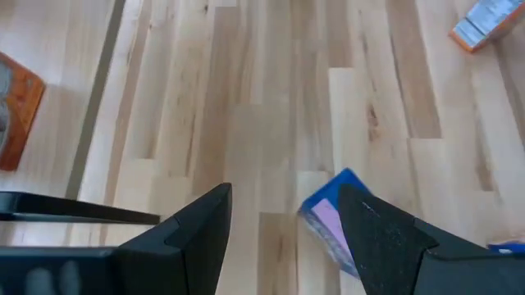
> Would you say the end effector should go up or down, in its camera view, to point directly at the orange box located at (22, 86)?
up
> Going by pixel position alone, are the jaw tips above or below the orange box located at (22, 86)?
below
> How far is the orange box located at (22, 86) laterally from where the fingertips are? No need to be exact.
left: 7 inches
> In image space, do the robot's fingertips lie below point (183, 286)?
no
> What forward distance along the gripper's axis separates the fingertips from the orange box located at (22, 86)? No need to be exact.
~4 inches
